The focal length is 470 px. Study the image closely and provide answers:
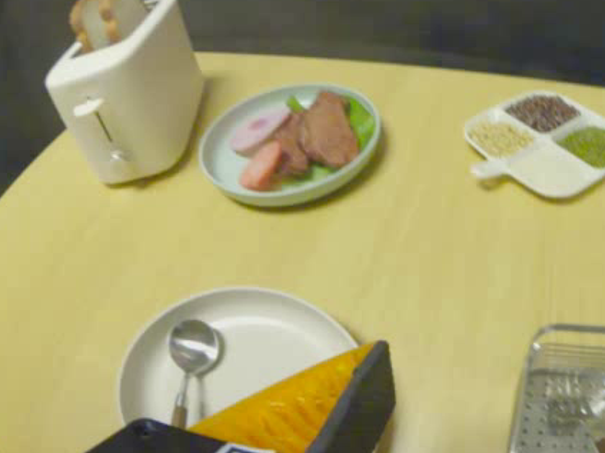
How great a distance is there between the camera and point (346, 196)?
489 millimetres

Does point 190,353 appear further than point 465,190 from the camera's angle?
No

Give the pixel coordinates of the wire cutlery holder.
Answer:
(557, 350)

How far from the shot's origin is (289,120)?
0.56 m

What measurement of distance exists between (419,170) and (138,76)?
1.121 ft

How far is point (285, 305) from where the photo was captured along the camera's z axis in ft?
1.23

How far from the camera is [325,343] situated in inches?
13.88

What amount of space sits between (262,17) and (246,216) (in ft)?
1.61

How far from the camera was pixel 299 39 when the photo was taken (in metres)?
0.78

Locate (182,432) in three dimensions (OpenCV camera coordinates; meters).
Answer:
(-0.034, 0.053, 0.098)

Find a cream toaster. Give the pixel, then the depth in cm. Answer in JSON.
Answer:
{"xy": [129, 87], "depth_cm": 47.6}

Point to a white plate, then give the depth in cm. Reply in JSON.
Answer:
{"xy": [266, 337], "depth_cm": 37.6}

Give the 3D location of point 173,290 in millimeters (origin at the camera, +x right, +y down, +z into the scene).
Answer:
(-132, 72, 449)

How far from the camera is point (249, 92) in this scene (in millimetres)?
699

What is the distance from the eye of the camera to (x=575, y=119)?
47.3 centimetres

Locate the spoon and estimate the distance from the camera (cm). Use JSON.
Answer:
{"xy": [193, 347], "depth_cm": 37.2}

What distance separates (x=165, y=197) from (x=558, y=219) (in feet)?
1.44

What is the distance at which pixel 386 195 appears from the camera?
1.565 feet

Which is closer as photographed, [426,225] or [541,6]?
[426,225]

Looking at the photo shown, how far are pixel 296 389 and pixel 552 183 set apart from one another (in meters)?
0.39
